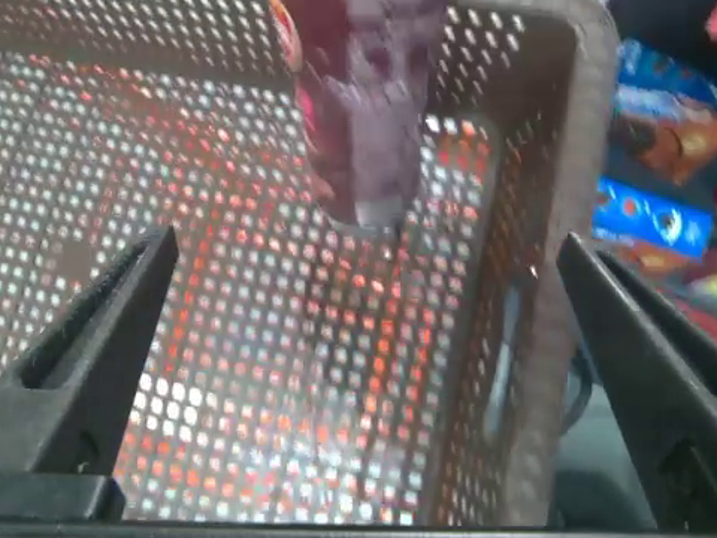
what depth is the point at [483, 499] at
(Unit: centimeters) It's about 20.6cm away.
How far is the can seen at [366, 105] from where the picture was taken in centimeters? Roughly 16.3cm.
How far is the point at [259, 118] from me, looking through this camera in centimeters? It's about 32.1cm away.
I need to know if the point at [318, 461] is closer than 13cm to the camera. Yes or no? No.
